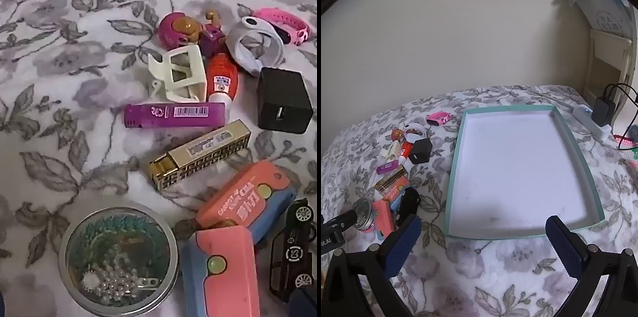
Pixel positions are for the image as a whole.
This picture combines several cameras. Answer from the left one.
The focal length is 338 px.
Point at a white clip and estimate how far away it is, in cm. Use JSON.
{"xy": [179, 72], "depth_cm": 26.9}
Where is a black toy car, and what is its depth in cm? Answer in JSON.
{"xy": [295, 253], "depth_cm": 18.4}
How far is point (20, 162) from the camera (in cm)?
26.1
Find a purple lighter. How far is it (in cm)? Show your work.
Position in the image: (174, 114)
Endpoints: (123, 115), (226, 114)
Size in the image = sqrt((226 - 123)^2 + (115 - 114)^2) = 103 px
Real size ≈ 8.1 cm
Depth = focal length * real size / size in the image = 338 * 8.1 / 103 = 26.6 cm
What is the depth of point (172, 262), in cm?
18.4
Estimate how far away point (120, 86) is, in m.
0.294
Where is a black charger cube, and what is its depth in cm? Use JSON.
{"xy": [284, 100], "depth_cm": 24.1}
